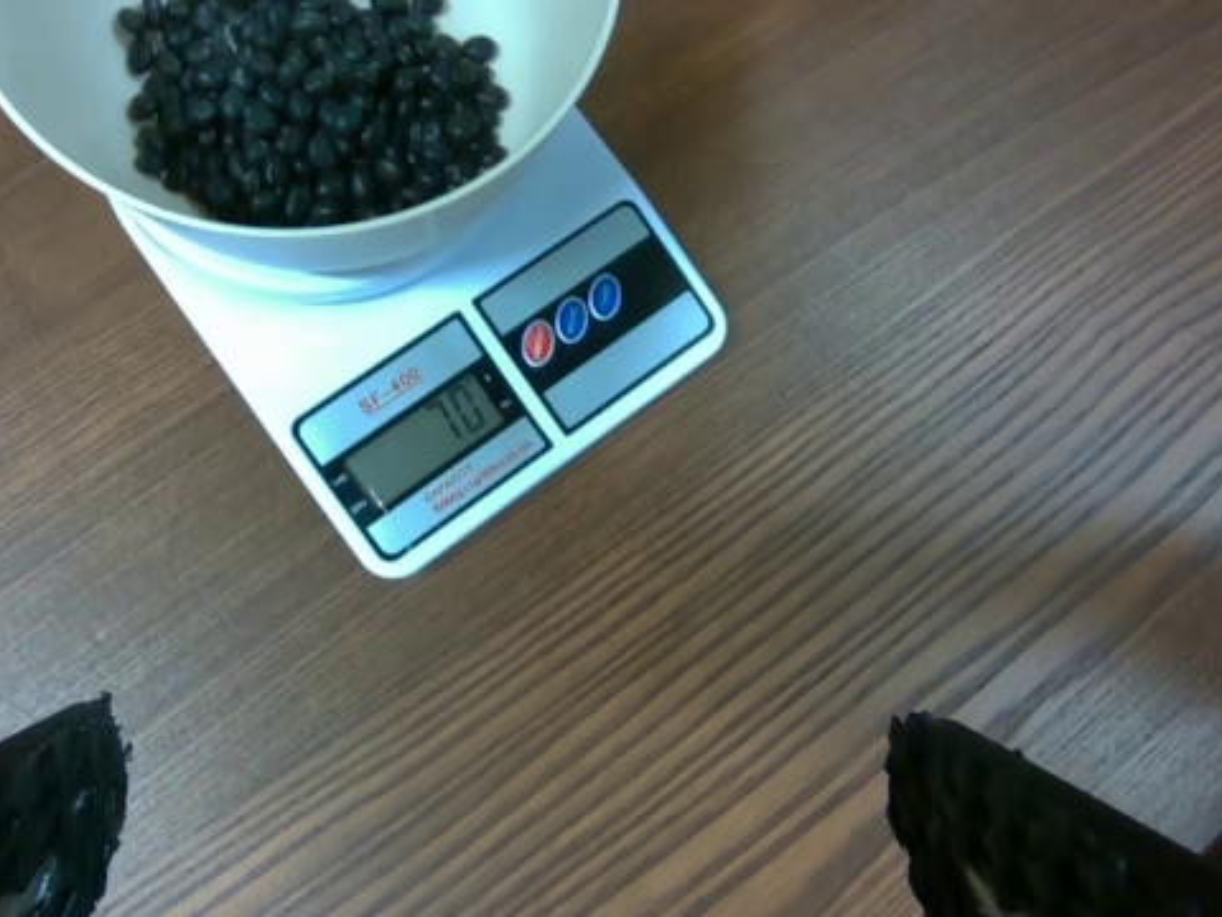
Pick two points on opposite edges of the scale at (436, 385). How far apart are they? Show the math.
Real size ≈ 14.9 cm
Opposite edges: (249, 402), (608, 151)
Size in pixels = √((608 − 249)² + (402 − 151)²) = 438 px
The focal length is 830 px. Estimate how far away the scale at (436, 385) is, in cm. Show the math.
Depth = focal length × real size ÷ size in pixels = 830 × 14.9 ÷ 438 = 28.2 cm
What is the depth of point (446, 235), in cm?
23.8
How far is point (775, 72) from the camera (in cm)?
32.6
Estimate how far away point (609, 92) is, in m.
0.318
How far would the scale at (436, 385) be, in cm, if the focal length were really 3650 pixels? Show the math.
Depth = focal length × real size ÷ size in pixels = 3650 × 14.9 ÷ 438 = 124.2 cm
